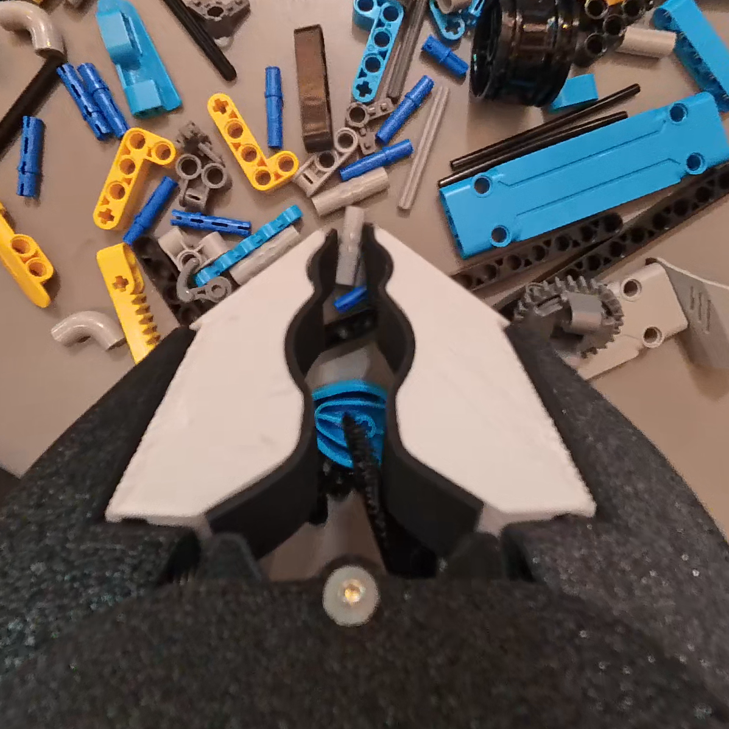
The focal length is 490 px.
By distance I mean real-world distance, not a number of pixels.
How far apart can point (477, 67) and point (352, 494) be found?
0.461 feet

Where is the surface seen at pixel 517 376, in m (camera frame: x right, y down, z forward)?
(0.026, 0.001, 0.086)

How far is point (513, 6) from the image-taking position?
0.11m

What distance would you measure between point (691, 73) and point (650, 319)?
0.08 metres

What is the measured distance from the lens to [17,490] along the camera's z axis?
6.9cm

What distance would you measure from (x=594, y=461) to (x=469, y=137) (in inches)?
4.43

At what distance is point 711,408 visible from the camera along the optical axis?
0.17m

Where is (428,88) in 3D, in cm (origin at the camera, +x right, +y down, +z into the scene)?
(1.9, -8.4, 13.7)

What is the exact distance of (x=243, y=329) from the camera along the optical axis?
0.09 meters

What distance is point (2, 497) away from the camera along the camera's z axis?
153mm

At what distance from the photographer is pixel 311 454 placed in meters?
0.08

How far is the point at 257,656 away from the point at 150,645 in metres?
0.01

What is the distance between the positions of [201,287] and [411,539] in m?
0.10

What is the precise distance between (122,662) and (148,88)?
0.14m

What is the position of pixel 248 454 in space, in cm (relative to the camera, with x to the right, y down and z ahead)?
(-1.7, 1.2, 7.4)

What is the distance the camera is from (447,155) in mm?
147

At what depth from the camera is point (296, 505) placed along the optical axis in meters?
0.08

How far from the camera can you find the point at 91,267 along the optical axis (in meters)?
0.15
